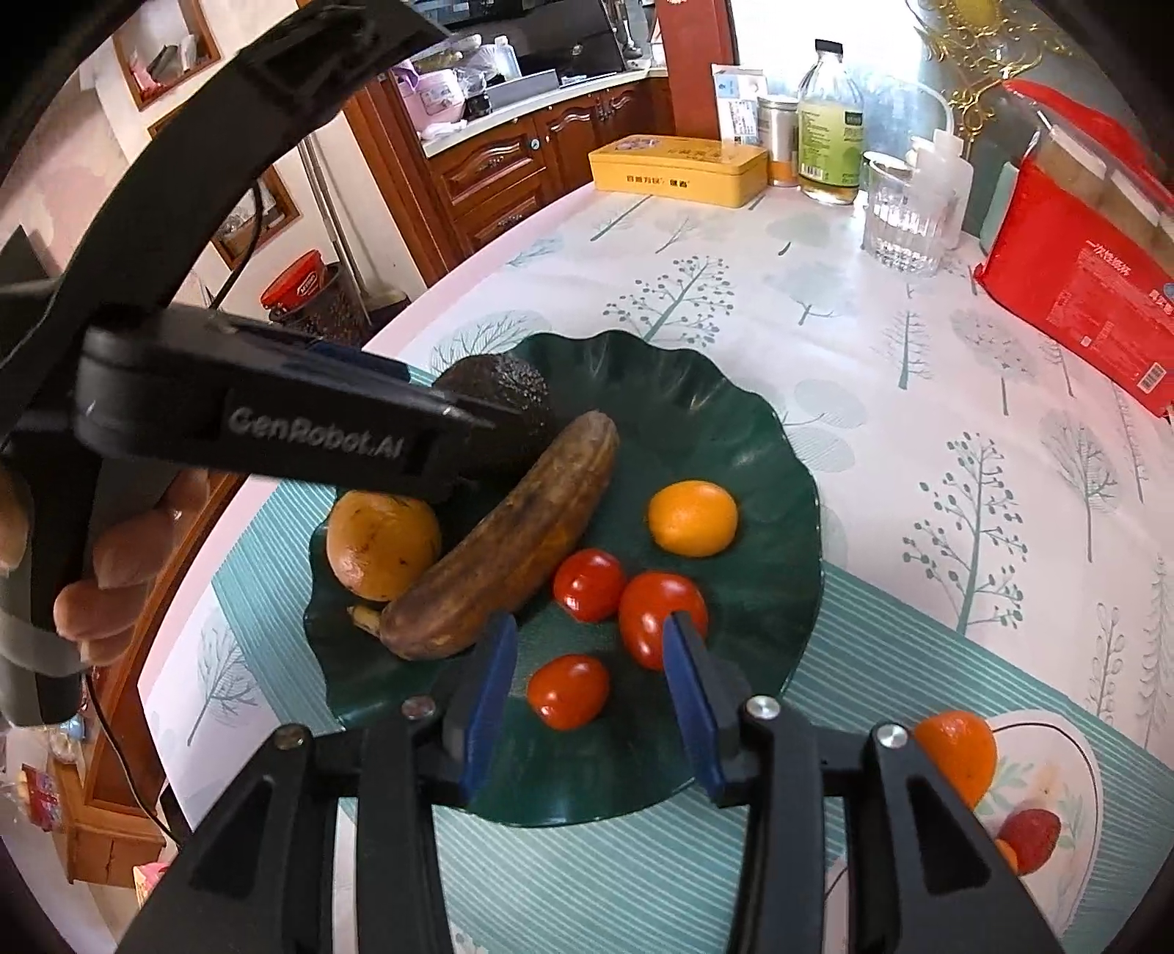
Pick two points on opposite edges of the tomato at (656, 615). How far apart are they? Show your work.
Actual span ≈ 3.3 cm
Opposite edges: (623, 642), (695, 586)
Span in pixels = √((695 - 623)² + (642 - 586)²) = 91 px
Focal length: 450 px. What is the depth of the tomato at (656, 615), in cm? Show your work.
Distance from the camera = focal length · actual span / span in pixels = 450 · 3.3 / 91 = 16.3 cm
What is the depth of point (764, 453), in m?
0.189
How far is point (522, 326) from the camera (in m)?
0.303
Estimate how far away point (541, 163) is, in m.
1.161
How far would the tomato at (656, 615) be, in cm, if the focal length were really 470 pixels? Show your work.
Distance from the camera = focal length · actual span / span in pixels = 470 · 3.3 / 91 = 17.0 cm
